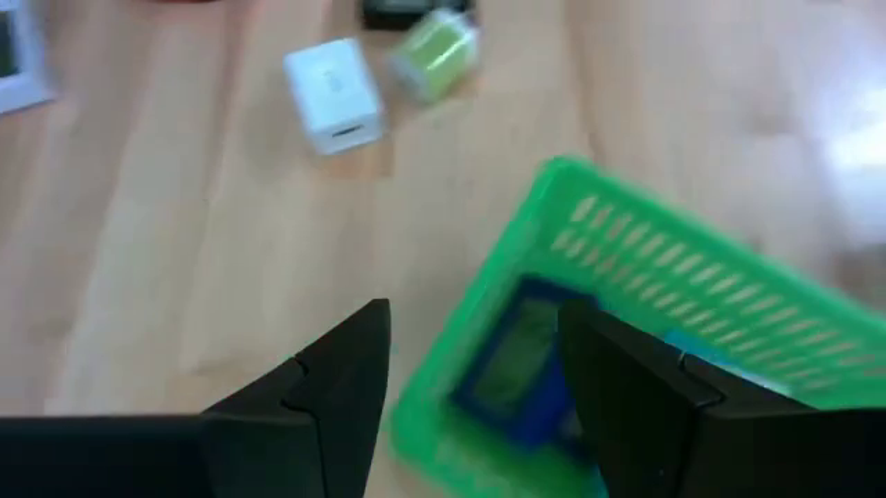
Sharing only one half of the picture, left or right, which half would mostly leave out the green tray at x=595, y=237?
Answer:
left
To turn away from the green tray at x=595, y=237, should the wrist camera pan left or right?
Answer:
left
